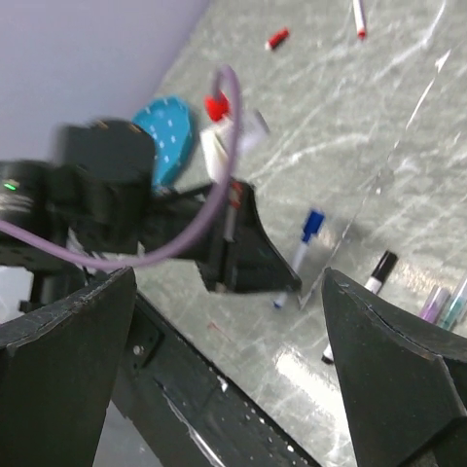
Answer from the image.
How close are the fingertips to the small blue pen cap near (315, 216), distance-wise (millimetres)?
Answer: 241 mm
